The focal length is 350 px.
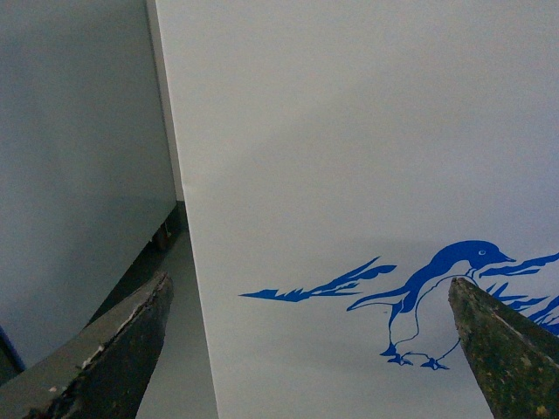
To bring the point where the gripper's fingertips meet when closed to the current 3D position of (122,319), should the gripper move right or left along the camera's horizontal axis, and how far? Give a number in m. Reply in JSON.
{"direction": "left", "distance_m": 0.043}

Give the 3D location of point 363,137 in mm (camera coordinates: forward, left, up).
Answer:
(196, -48, 43)

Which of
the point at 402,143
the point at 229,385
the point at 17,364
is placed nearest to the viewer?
the point at 402,143

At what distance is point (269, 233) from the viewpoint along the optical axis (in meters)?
0.244

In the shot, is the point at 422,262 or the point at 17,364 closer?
the point at 422,262

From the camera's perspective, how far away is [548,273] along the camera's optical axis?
22.8 centimetres

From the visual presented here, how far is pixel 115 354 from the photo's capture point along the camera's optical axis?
0.234ft

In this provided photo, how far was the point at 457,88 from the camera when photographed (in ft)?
0.582

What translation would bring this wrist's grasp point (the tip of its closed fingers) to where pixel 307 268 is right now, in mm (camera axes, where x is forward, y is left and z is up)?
(154, -12, -18)

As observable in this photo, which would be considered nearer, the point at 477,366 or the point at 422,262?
the point at 477,366

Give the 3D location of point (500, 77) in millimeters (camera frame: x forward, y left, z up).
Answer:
(172, -111, 69)

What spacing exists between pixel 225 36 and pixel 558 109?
0.174 m

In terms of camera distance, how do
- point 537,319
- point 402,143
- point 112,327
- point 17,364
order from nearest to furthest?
point 112,327
point 402,143
point 537,319
point 17,364

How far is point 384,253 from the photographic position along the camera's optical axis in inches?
9.37

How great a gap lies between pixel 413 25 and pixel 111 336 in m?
0.179

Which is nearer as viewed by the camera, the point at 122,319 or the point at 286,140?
the point at 122,319

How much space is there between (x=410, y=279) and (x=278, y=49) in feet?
0.574

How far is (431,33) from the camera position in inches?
6.56

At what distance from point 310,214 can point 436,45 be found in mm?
117

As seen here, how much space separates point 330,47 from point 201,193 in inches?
4.75

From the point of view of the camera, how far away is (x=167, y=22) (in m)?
0.179

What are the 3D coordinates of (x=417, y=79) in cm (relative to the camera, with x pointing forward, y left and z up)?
(17.8, -7.1, 6.9)

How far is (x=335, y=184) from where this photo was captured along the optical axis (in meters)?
0.215

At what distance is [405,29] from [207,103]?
0.361 feet

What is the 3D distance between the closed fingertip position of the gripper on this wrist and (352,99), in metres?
0.122

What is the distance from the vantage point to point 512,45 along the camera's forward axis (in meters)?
0.165

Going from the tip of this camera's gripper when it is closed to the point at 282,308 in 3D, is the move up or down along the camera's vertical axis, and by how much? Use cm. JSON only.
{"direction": "down", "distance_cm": 5.5}
